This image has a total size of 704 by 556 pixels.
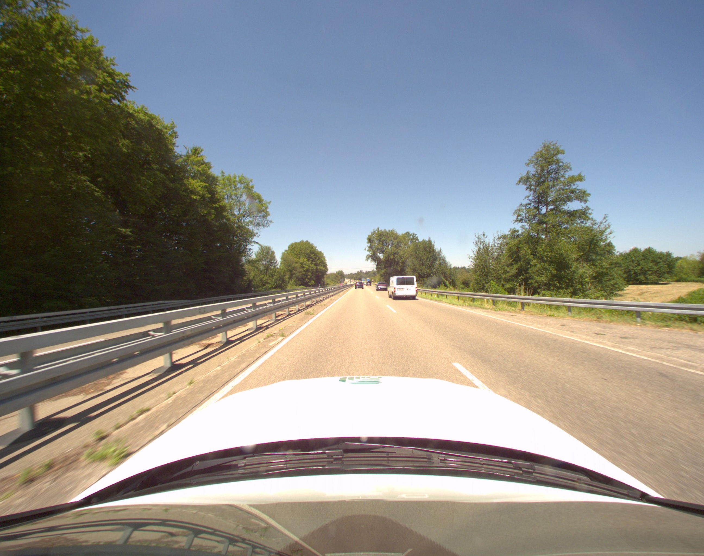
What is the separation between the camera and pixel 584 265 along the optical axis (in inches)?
716

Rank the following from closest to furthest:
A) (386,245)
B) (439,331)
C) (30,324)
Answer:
(439,331), (30,324), (386,245)

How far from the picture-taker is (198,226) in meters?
24.3

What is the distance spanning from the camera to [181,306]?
66.0 ft

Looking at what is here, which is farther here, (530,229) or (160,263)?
(530,229)

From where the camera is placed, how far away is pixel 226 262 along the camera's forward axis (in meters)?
30.5

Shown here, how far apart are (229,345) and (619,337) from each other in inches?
402

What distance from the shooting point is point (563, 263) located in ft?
58.8

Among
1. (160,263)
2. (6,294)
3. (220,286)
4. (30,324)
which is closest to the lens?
(30,324)

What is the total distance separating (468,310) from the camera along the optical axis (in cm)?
1349

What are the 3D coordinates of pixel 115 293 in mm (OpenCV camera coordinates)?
(-16544, 1135, 18030)

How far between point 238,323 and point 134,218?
1878 cm

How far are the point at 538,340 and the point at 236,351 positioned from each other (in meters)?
7.34

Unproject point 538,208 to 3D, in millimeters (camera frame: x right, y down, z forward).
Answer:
(21099, -7812, 30594)

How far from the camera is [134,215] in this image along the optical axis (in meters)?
20.8

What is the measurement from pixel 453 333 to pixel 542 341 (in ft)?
6.89

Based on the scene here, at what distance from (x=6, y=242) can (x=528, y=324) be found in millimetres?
22809

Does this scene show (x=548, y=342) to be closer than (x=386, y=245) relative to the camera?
Yes

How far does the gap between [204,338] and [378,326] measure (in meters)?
5.32

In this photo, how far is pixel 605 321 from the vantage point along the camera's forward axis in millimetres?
9269

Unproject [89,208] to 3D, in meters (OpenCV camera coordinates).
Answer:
(-15.42, -3.88, 15.17)

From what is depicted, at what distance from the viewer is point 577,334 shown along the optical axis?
7411mm

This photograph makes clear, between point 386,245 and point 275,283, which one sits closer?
point 275,283
